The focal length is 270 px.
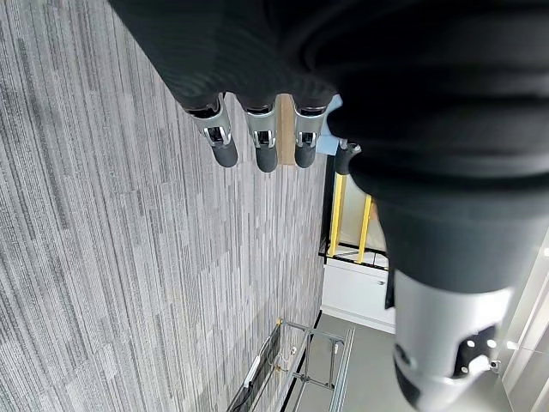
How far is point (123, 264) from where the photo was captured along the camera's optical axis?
0.66 m

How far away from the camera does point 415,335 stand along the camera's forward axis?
0.07 meters

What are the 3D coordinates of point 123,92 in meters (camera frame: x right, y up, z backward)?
(-0.330, 0.269, -0.565)

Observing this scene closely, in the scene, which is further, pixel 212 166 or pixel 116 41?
pixel 212 166

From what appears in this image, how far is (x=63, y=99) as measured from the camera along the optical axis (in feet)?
1.53

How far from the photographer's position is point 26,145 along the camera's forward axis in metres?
0.43

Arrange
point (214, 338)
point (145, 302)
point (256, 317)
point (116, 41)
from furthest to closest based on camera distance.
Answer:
1. point (256, 317)
2. point (214, 338)
3. point (145, 302)
4. point (116, 41)

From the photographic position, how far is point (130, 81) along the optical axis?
57.5 cm

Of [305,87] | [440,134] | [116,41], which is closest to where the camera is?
[440,134]

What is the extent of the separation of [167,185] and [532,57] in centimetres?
79.0

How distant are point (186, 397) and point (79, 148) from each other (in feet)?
3.29

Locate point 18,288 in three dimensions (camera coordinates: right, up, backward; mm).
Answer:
(-459, -120, -465)

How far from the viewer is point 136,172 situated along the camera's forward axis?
63.7cm

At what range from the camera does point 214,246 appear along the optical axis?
3.439 feet

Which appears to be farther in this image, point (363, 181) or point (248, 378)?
point (248, 378)

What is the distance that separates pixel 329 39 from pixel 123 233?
708mm

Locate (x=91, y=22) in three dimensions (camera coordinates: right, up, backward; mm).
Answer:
(-342, 356, -480)

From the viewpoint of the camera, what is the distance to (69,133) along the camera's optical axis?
48.7 cm

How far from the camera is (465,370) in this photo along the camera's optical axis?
65 mm

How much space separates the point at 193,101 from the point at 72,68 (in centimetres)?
54.9

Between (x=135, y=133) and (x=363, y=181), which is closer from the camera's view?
(x=363, y=181)

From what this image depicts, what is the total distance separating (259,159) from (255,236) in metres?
1.23

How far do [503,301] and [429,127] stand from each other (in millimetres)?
46
